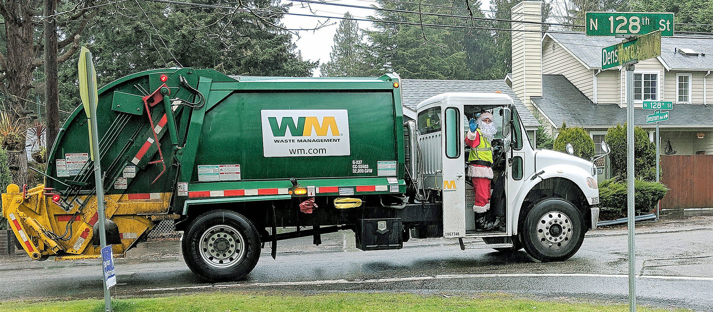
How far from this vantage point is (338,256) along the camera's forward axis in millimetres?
10898

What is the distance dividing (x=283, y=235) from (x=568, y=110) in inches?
716

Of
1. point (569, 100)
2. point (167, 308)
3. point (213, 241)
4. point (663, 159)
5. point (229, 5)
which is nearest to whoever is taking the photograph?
point (167, 308)

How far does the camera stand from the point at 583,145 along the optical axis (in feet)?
57.7

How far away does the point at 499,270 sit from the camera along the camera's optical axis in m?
8.78

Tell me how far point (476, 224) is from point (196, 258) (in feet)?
13.6

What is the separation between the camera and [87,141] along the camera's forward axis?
8.22 m

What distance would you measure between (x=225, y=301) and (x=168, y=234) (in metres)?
8.30

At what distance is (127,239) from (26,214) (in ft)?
4.24

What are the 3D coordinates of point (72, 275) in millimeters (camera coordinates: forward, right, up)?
(9375, -4371, -1836)

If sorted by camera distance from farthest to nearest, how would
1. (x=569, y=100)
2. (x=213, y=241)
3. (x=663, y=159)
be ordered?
(x=569, y=100)
(x=663, y=159)
(x=213, y=241)

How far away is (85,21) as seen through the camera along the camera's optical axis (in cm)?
1355

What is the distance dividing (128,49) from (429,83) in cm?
1177

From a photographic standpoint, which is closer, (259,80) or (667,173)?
(259,80)

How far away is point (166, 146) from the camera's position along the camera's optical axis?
328 inches

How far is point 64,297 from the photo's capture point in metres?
7.33

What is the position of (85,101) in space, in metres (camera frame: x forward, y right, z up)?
(5.23, -2.33, 0.47)

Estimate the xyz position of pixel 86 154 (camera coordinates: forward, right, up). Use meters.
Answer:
(8.20, -3.63, 0.02)

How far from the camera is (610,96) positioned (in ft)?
83.7

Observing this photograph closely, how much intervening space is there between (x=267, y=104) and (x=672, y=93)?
72.9ft

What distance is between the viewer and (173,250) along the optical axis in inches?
482

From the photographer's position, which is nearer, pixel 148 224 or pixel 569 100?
pixel 148 224

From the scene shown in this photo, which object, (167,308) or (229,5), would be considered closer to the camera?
(167,308)
